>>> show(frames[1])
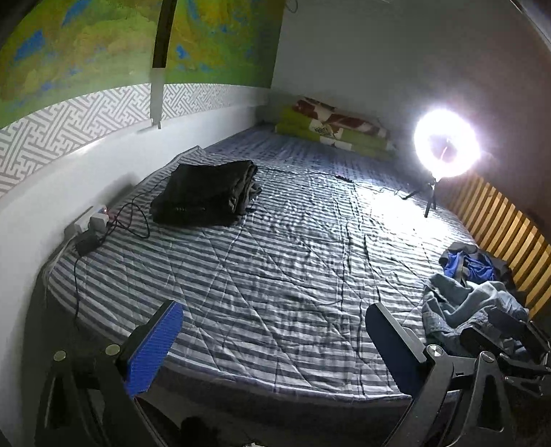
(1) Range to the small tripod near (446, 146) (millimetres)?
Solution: 718
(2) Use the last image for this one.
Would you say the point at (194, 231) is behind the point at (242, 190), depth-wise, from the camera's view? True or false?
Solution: False
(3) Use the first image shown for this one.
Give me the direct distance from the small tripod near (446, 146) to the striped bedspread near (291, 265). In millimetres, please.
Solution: 887
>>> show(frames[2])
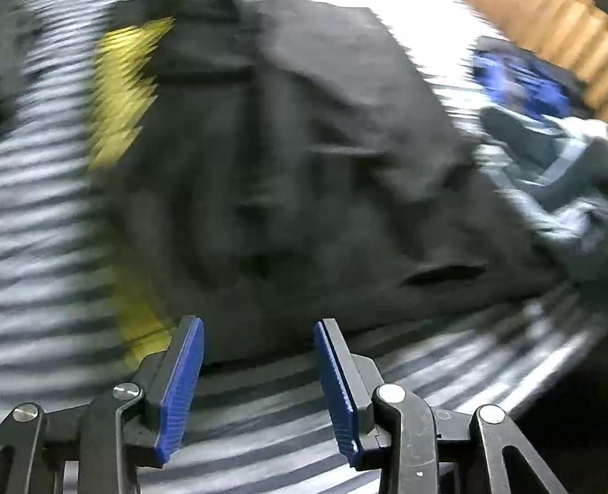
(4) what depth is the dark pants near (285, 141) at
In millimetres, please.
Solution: 269
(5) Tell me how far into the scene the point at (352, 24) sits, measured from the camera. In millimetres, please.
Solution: 391
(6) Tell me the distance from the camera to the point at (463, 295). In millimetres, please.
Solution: 265
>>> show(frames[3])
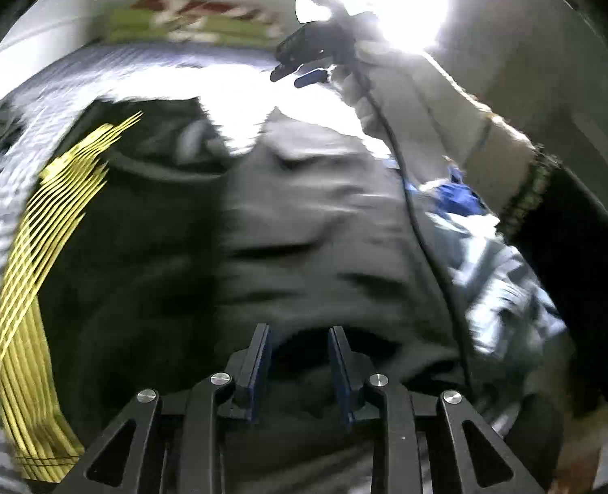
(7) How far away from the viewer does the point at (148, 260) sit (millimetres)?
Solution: 187
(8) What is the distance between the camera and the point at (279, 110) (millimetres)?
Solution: 368
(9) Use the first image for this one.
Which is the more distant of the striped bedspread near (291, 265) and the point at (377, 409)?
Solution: striped bedspread near (291, 265)
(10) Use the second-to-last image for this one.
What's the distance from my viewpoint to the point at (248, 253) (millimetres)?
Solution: 222
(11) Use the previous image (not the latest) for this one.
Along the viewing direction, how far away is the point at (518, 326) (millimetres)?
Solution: 279
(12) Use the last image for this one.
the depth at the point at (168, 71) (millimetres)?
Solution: 362
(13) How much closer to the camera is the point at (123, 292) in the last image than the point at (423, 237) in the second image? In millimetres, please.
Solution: 104
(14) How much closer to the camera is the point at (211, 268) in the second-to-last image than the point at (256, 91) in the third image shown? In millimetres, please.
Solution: 186
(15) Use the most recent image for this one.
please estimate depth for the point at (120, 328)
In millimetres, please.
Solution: 148
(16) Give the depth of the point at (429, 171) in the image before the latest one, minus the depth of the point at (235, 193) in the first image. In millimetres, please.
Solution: -250
